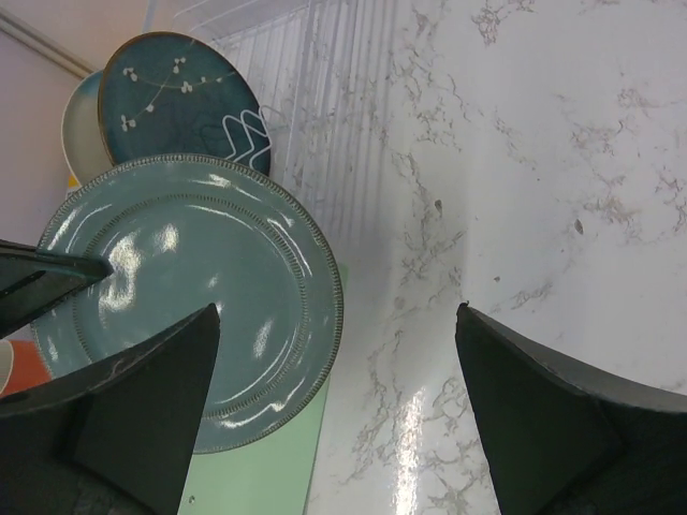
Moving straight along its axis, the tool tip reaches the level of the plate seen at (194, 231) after 13 centimeters.
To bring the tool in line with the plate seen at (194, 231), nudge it left.
